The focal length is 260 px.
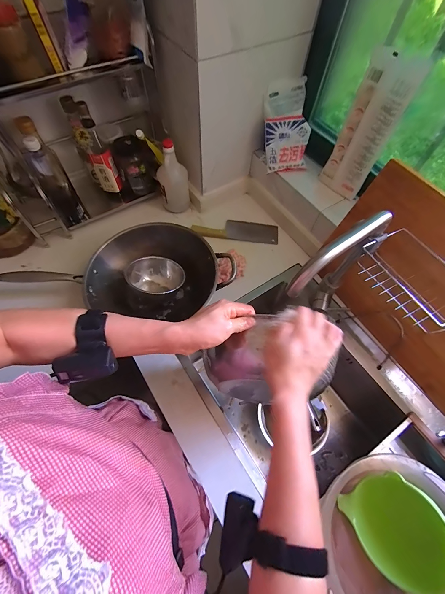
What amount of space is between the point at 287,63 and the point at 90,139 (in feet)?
1.836

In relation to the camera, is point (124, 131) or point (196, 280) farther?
point (124, 131)

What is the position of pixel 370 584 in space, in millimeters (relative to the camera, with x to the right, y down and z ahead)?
(268, 522, 473)

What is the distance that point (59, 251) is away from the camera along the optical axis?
798 mm

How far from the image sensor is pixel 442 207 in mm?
452

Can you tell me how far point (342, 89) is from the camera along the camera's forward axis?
2.560ft

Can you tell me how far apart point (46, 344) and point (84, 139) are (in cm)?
66.1

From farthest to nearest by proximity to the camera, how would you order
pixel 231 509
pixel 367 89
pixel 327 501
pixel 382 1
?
pixel 382 1 → pixel 367 89 → pixel 327 501 → pixel 231 509

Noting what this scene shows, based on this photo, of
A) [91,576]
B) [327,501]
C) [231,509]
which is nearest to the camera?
[91,576]

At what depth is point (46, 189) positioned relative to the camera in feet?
2.319

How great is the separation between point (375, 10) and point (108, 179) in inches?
32.70

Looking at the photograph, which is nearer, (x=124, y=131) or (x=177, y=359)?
(x=177, y=359)

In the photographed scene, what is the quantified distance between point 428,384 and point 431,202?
401 millimetres

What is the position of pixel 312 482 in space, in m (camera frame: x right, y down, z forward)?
(0.102, 0.211, 0.296)

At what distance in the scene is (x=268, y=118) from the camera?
70.7cm

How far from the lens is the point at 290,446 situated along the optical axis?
1.023 ft

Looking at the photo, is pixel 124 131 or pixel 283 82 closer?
pixel 283 82

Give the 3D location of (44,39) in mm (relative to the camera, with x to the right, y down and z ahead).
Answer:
(-359, -516, 524)

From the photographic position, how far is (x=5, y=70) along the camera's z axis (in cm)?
53.8

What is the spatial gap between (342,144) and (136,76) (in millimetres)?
549

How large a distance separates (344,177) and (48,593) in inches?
33.88

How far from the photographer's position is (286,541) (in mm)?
260

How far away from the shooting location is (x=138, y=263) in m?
0.704
